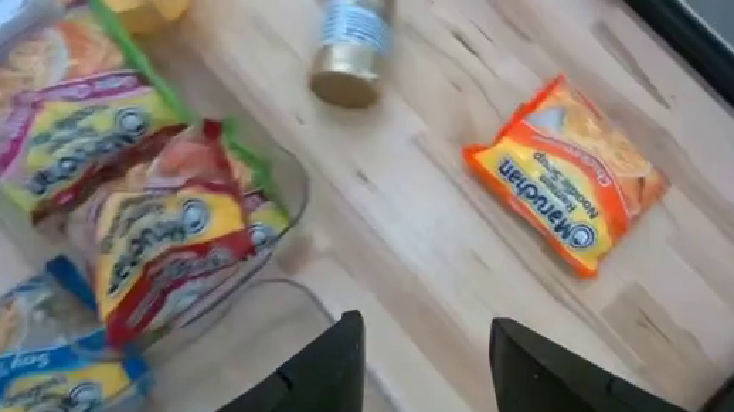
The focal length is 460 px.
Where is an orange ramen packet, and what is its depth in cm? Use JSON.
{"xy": [564, 169], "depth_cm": 36.6}
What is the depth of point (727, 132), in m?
0.41
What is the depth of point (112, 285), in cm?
27.1
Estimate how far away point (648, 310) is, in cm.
37.9
